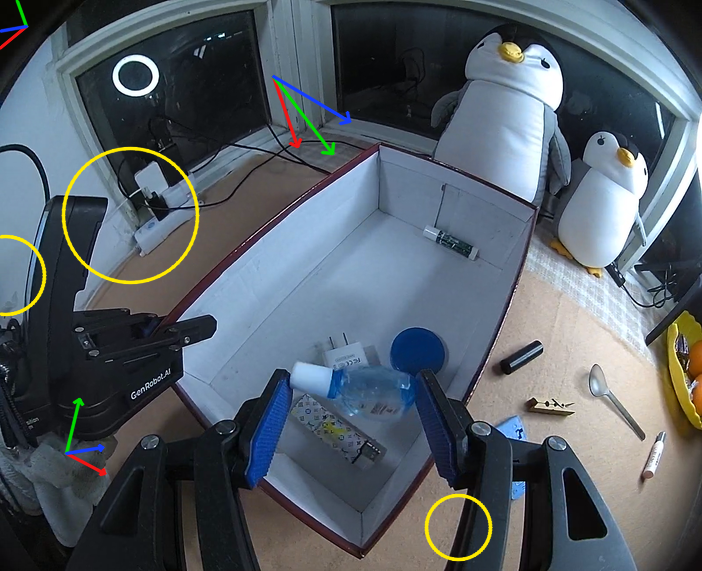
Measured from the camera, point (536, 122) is 21.6 centimetres away.
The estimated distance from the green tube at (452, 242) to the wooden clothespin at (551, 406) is 21.8 centimetres.
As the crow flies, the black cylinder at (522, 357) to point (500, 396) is 4.5 centimetres.
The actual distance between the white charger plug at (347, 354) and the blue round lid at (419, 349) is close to 6.7 centimetres.
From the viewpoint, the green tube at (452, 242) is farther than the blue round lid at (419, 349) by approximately 6.7 centimetres.
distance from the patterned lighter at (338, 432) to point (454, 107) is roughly 43.7 centimetres
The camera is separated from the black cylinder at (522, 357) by 22.8 centimetres.
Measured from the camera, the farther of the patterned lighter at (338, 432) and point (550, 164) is point (550, 164).
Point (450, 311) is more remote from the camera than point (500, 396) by 4.9 centimetres.
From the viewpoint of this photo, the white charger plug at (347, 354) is 22.7 centimetres away.
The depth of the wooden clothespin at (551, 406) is 20.1 centimetres.
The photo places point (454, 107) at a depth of 29.9 centimetres.
